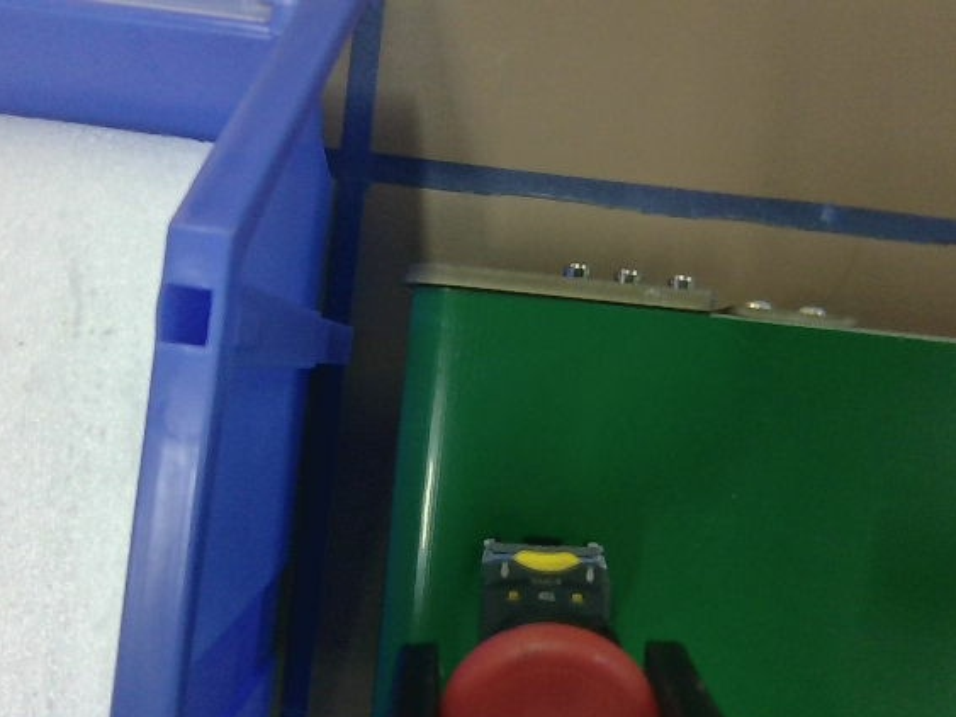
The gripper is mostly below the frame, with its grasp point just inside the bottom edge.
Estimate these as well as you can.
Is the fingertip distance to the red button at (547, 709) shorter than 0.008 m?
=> no
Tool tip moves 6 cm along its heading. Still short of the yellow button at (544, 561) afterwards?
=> no
